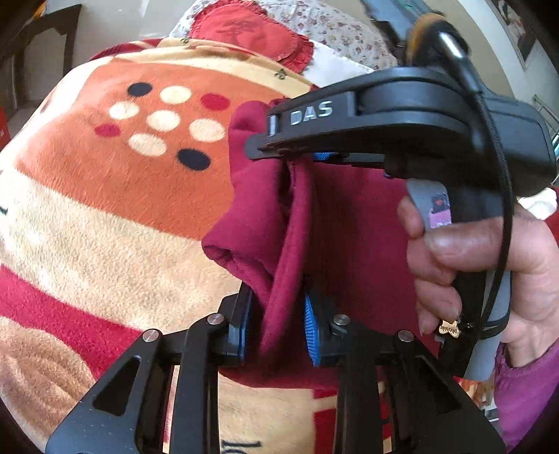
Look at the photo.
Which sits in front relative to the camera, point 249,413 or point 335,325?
point 335,325

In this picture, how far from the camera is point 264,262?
around 105 millimeters

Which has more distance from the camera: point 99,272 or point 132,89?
point 132,89

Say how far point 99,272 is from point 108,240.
around 26 millimeters

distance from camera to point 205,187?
around 186 millimeters

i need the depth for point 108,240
around 124 millimeters

